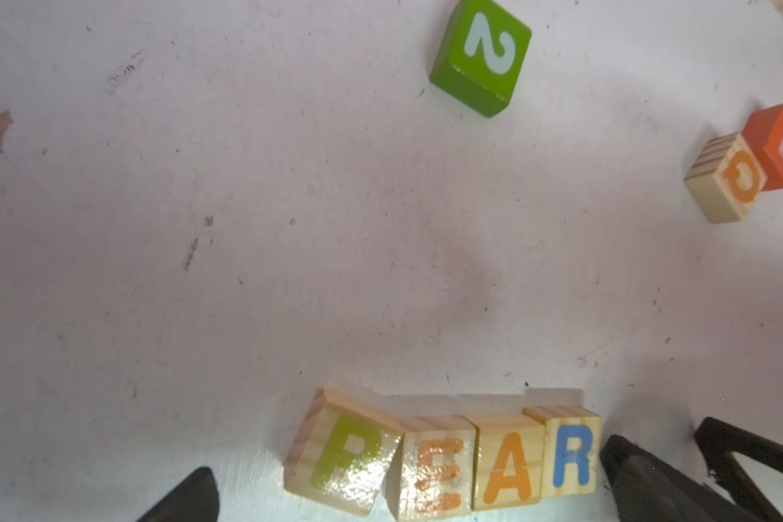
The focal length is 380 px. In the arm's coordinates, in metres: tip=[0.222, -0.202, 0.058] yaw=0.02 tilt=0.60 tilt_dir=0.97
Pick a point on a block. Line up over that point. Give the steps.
Block: pixel (349, 439)
Going straight down, the gripper lands at: (363, 436)
Offset right in the image ≈ -0.004 m
Offset up in the image ≈ 0.000 m
Image right, in the arm's axes = (cos(yaw), sin(yaw)) = (cos(0.02), sin(0.02)) = (1.000, 0.020)
Image up, in the arm's axes = (-sin(yaw), cos(yaw)) = (-0.020, 1.000)
Move = offset right × image right + offset up × image up = -0.004 × (1.000, 0.020) + 0.000 × (-0.020, 1.000) = (-0.004, 0.000) m
Goal = tip + move = (0.222, -0.202) + (-0.004, 0.000) = (0.218, -0.202) m
Distance to move = √((-0.004)² + 0.000²) = 0.004 m
Already lined up (within 0.02 m)? 0.004 < 0.02, so yes
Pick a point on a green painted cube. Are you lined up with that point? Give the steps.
Green painted cube: pixel (478, 66)
Going straight down, the gripper lands at: (363, 436)
Offset right in the image ≈ 0.041 m
Offset up in the image ≈ 0.121 m
Image right, in the arm's axes = (cos(yaw), sin(yaw)) = (cos(0.02), sin(0.02)) = (1.000, 0.020)
Image up, in the arm's axes = (-sin(yaw), cos(yaw)) = (-0.020, 1.000)
Move = offset right × image right + offset up × image up = 0.041 × (1.000, 0.020) + 0.121 × (-0.020, 1.000) = (0.039, 0.122) m
Goal = tip + move = (0.222, -0.202) + (0.039, 0.122) = (0.261, -0.080) m
Distance to move = √(0.039² + 0.122²) = 0.128 m
Lined up (within 0.02 m)? 0.128 ≥ 0.02, so no
